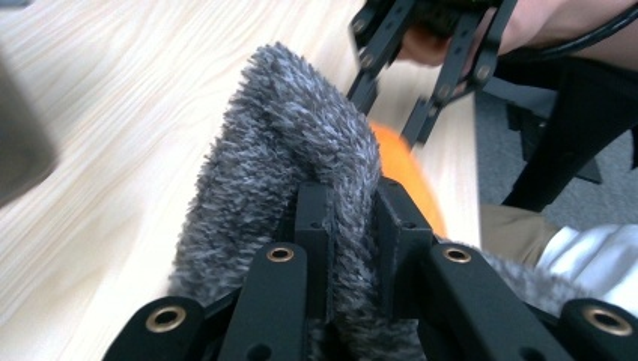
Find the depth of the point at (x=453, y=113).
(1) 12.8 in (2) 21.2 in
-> (1)
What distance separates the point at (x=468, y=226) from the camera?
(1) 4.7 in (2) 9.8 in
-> (2)
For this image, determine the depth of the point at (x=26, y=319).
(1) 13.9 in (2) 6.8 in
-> (2)
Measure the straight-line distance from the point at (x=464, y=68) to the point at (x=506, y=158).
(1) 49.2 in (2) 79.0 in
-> (1)
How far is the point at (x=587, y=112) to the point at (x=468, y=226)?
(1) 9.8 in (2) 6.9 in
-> (1)
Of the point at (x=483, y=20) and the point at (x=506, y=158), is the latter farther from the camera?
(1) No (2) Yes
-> (2)
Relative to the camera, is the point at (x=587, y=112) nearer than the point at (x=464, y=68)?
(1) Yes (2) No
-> (2)
